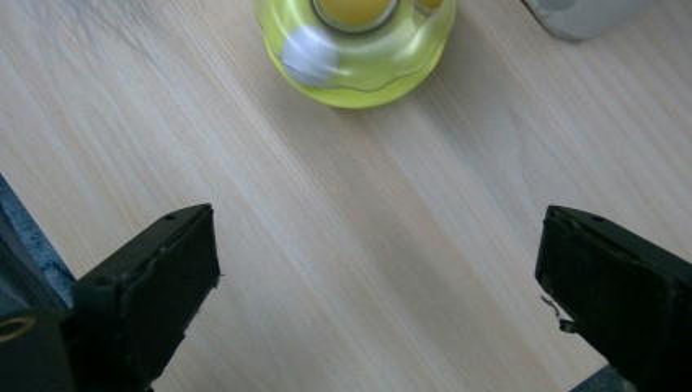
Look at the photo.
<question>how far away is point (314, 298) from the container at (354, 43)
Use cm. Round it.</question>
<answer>Around 13cm</answer>
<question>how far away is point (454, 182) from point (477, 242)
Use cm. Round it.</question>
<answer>Around 4cm</answer>
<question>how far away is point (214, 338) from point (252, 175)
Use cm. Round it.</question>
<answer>Around 10cm</answer>
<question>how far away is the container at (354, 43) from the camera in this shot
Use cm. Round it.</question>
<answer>Around 14cm</answer>
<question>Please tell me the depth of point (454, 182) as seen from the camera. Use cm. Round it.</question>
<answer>Around 20cm</answer>
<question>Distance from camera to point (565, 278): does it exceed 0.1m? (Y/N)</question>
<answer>N</answer>
